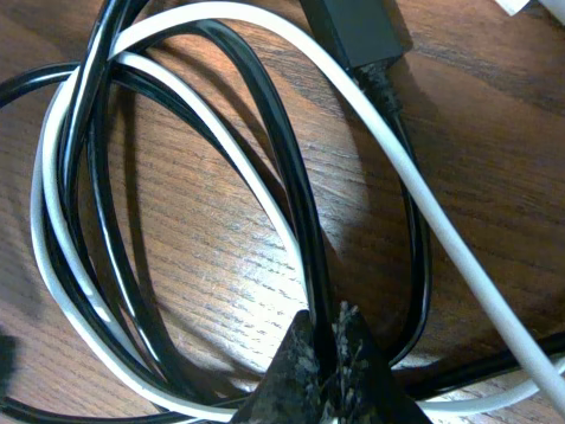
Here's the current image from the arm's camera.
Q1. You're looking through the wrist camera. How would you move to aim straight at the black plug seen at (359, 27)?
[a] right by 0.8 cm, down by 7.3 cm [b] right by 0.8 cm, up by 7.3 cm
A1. b

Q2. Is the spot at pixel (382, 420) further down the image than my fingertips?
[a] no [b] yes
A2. b

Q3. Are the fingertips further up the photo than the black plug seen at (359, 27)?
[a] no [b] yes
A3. a

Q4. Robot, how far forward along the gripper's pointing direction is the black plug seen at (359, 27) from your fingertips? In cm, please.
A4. 1.7 cm.

